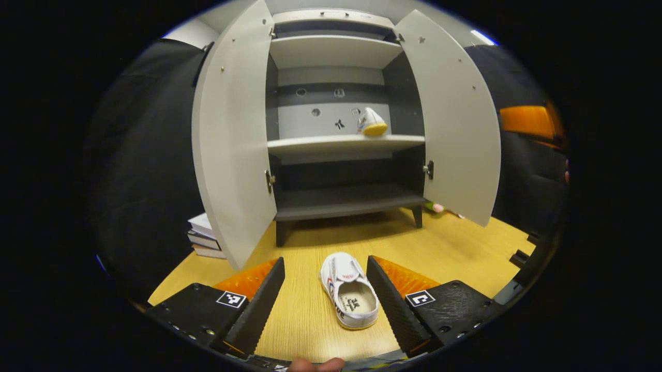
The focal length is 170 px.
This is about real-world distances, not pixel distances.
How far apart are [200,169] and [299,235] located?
15.99 inches

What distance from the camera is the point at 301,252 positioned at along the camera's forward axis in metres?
0.411

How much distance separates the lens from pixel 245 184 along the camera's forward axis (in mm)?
259

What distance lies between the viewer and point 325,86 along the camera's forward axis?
56.7cm

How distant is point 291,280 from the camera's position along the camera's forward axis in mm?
305

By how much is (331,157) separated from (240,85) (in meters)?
0.447

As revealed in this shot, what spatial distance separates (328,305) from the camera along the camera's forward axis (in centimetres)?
23.3

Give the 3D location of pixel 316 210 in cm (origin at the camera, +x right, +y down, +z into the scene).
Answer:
(-3.3, 6.5, 41.8)

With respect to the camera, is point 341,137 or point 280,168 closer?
point 341,137

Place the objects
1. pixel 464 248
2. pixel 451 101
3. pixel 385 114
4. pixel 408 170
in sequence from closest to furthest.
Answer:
pixel 451 101
pixel 464 248
pixel 408 170
pixel 385 114

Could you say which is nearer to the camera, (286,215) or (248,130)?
(248,130)

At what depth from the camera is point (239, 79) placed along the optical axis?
0.201 m

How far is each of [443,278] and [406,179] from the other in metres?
0.411

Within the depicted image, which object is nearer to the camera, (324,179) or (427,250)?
(427,250)

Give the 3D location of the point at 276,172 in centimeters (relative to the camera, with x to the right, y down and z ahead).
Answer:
(-16.5, -5.4, 49.2)

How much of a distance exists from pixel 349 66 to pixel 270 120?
472 mm

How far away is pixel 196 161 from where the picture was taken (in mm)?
140

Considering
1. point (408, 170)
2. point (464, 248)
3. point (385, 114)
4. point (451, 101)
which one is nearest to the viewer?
point (451, 101)

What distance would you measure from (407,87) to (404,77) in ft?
0.161

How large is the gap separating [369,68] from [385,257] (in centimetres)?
82.9

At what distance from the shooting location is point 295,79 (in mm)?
544

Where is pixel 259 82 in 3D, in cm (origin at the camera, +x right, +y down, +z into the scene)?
(-17.0, -28.8, 29.6)

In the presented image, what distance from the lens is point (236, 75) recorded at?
183 millimetres
